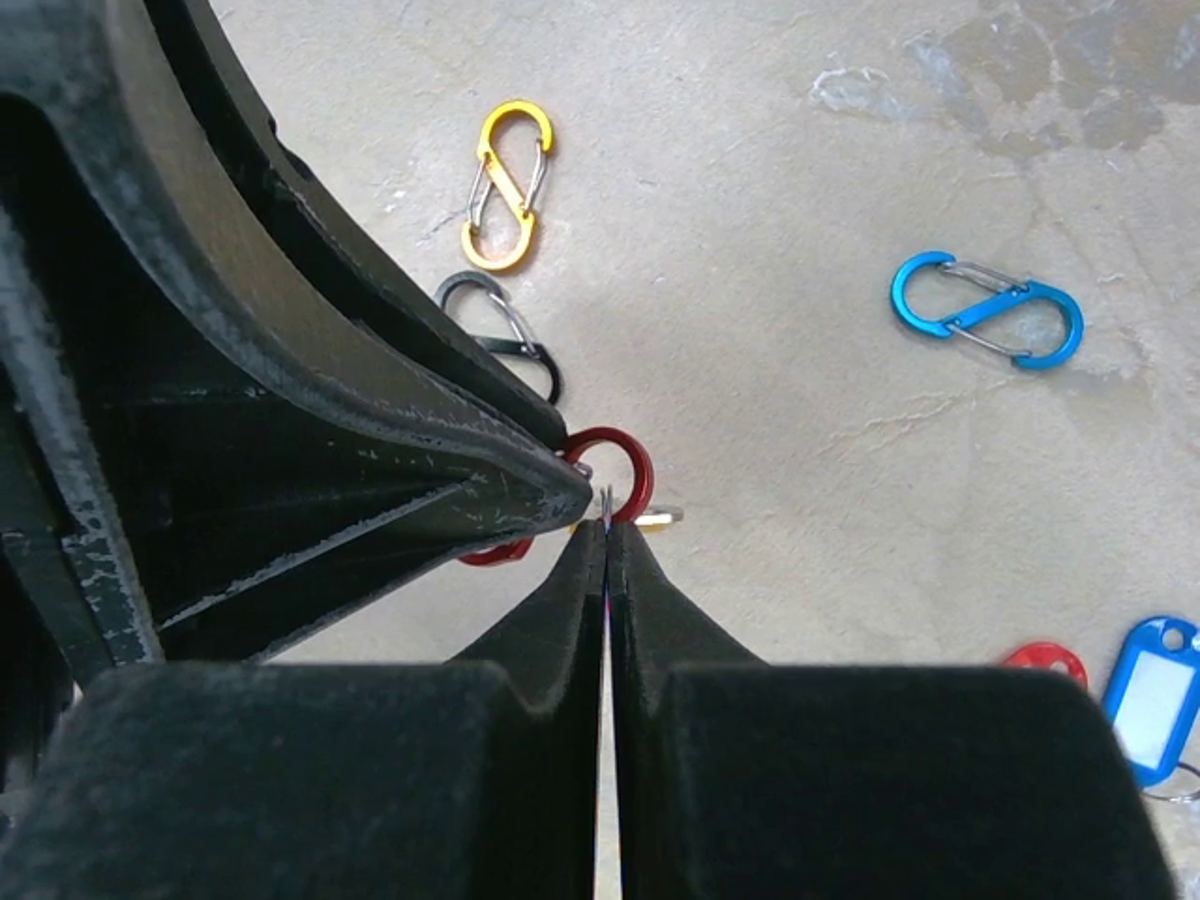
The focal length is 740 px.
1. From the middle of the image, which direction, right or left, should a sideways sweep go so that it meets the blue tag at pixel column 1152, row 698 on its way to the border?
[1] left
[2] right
2
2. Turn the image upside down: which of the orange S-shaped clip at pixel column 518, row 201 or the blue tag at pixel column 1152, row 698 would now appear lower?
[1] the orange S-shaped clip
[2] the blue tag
1
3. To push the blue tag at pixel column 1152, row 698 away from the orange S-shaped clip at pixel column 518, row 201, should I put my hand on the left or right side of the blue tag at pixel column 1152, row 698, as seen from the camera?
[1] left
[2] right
1
